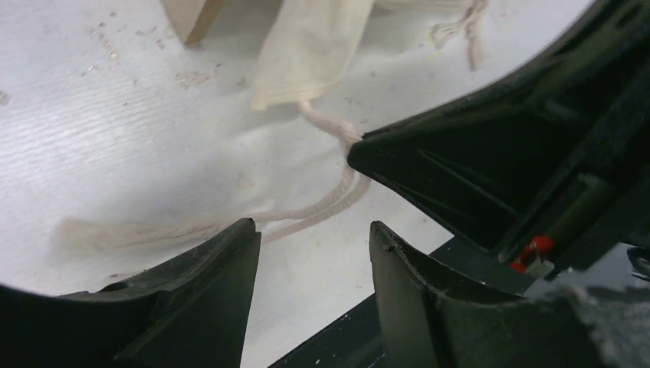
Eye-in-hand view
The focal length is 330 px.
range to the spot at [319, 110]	27.7 cm
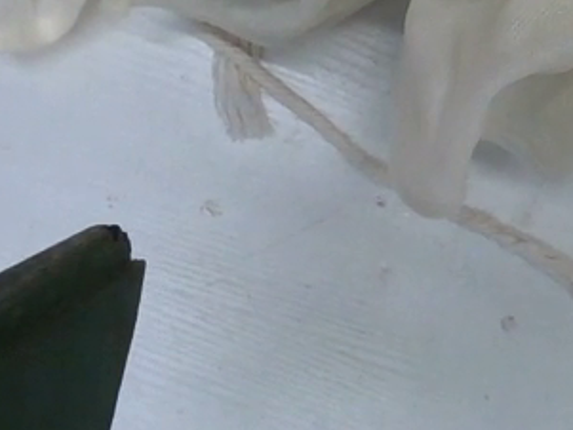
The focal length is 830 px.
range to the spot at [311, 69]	34.9 cm
